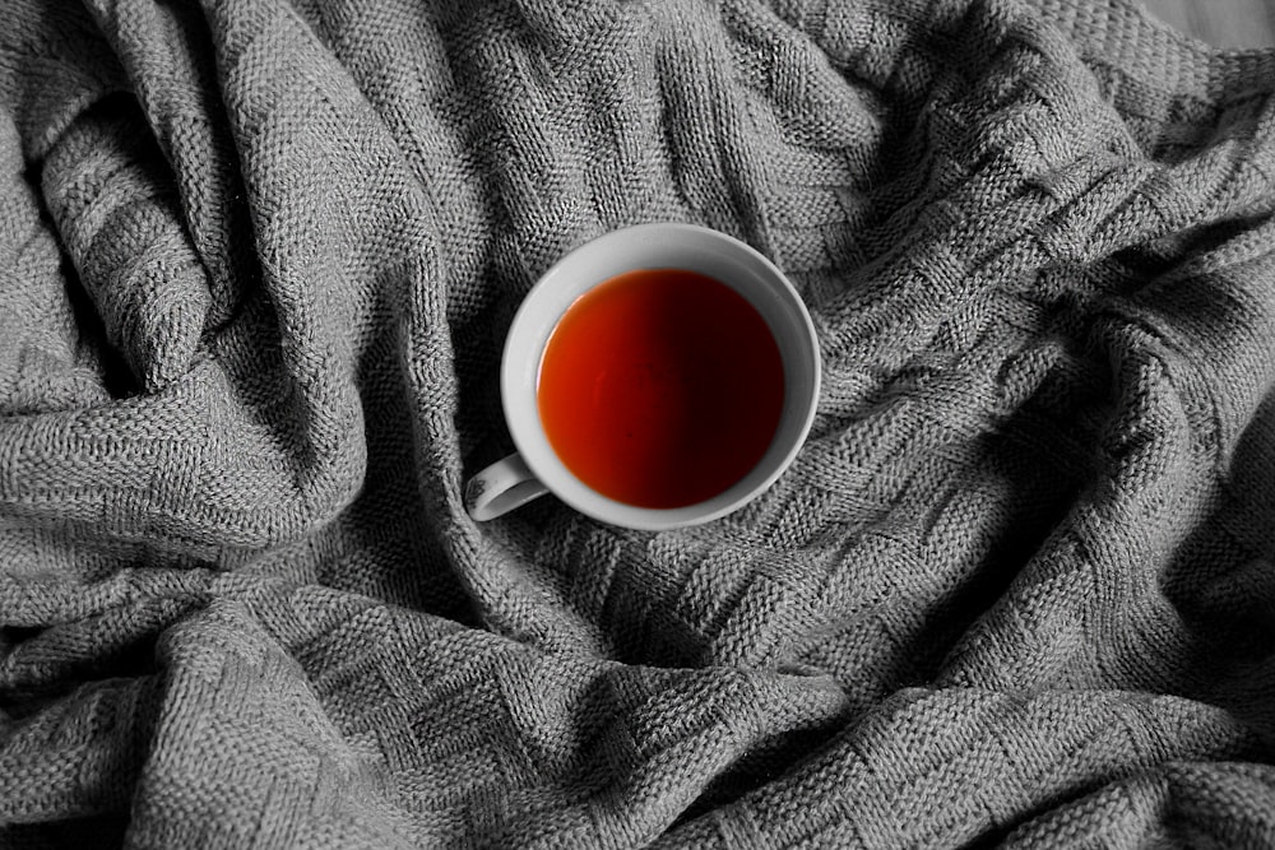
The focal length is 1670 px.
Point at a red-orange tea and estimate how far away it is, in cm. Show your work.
Pixel: (659, 389)
Endpoints: (539, 412), (782, 363)
Size in the image = sqrt((782 - 539)^2 + (412 - 363)^2) = 248 px
Physical size ≈ 7.5 cm
Depth = focal length * physical size / size in the image = 1670 * 7.5 / 248 = 50.5 cm
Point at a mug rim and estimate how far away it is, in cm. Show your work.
Pixel: (529, 372)
Endpoints: (501, 385), (820, 372)
Size in the image = sqrt((820 - 501)^2 + (385 - 372)^2) = 319 px
Physical size ≈ 9.4 cm
Depth = focal length * physical size / size in the image = 1670 * 9.4 / 319 = 49.2 cm
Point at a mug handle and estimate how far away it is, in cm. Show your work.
Pixel: (501, 488)
Endpoints: (466, 506), (532, 474)
Size in the image = sqrt((532 - 466)^2 + (506 - 474)^2) = 73 px
Physical size ≈ 2.2 cm
Depth = focal length * physical size / size in the image = 1670 * 2.2 / 73 = 50.3 cm
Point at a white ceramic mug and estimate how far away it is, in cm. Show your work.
Pixel: (596, 272)
Endpoints: (466, 486), (787, 279)
Size in the image = sqrt((787 - 466)^2 + (486 - 279)^2) = 382 px
Physical size ≈ 11.3 cm
Depth = focal length * physical size / size in the image = 1670 * 11.3 / 382 = 49.4 cm
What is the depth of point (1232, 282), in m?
0.503
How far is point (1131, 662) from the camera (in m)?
0.507
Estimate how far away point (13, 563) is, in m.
0.491
